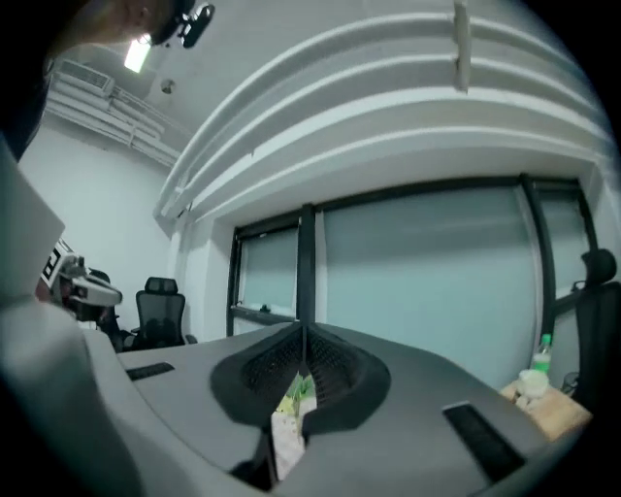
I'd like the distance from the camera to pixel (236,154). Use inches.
31.3 inches

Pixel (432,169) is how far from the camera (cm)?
63.7 centimeters

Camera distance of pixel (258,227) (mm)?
1356 millimeters

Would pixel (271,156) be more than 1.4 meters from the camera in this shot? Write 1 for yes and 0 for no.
0

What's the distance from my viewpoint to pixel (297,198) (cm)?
102.1 centimeters

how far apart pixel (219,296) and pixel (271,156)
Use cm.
131.9 centimeters

